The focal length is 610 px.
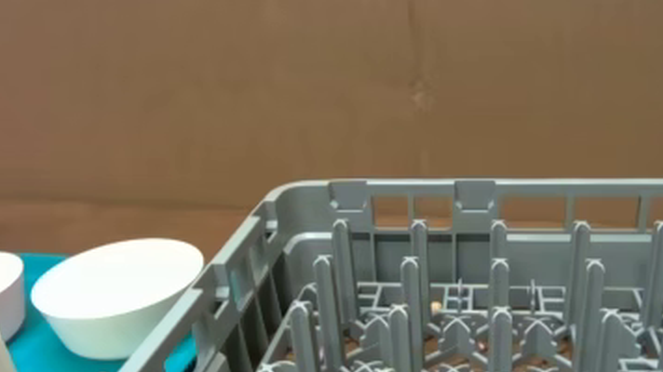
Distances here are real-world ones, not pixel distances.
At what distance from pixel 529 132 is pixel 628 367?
0.269 meters

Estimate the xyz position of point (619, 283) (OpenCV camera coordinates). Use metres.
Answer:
(0.212, 0.071, 0.419)

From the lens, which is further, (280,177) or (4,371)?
(280,177)

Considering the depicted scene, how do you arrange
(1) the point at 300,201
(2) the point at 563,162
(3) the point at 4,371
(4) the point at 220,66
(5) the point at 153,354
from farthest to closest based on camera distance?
1. (4) the point at 220,66
2. (2) the point at 563,162
3. (1) the point at 300,201
4. (3) the point at 4,371
5. (5) the point at 153,354

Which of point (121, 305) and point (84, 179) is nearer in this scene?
point (121, 305)

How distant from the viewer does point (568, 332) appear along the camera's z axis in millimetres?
392

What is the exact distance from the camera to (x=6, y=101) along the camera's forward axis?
0.780 metres

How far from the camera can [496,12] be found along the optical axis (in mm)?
541

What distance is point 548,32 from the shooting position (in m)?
0.531

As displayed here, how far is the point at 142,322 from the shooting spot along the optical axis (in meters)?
0.424

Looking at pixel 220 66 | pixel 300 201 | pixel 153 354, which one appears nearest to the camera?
pixel 153 354

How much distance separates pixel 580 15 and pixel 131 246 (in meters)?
0.426

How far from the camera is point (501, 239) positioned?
0.389 metres

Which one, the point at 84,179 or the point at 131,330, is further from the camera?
the point at 84,179

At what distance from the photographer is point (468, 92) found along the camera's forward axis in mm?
574

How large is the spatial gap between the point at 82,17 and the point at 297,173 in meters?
0.283

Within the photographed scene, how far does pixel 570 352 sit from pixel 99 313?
31.9 cm

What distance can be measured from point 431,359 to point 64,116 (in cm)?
56.4

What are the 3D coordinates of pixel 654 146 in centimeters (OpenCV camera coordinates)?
(29.7, -3.8, 52.8)

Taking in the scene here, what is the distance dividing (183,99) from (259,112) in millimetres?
90

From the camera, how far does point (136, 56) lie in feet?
2.270

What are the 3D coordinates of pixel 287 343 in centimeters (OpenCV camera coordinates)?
(-3.0, 11.3, 43.2)

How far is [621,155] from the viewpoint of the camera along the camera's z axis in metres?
0.542
